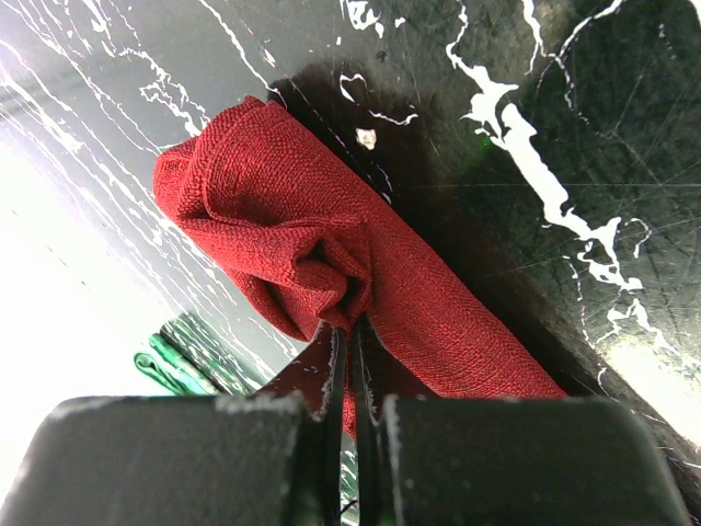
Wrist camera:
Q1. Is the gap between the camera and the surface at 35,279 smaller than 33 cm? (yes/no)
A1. no

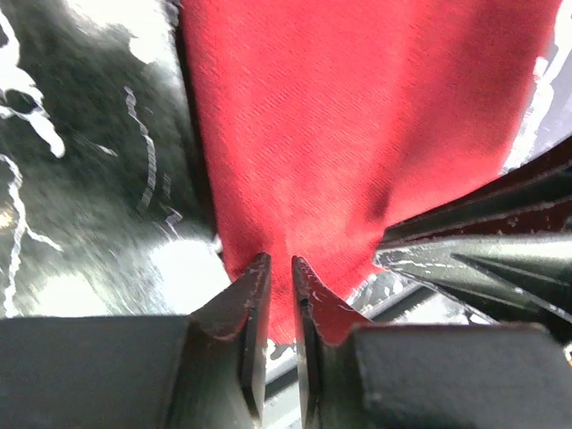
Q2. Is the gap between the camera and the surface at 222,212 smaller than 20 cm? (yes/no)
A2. yes

